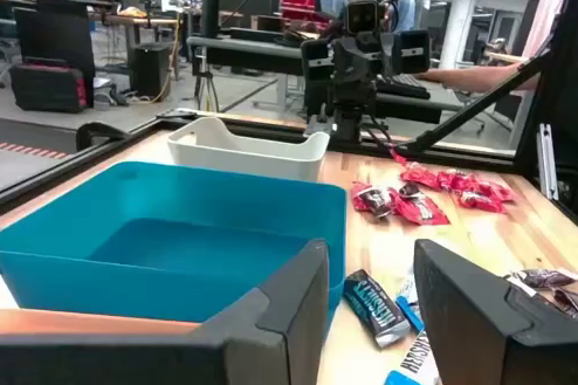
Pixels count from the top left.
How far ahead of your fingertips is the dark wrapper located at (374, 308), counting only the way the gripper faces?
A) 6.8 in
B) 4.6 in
A)
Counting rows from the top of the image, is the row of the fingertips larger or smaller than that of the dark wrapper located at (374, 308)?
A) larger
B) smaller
B)
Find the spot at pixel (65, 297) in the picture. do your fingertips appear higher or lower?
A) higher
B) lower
A)
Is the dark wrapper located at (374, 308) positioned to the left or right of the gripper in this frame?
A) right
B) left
A)
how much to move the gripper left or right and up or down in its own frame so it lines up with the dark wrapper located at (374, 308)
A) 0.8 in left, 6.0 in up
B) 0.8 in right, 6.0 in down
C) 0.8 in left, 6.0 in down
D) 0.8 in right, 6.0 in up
B)
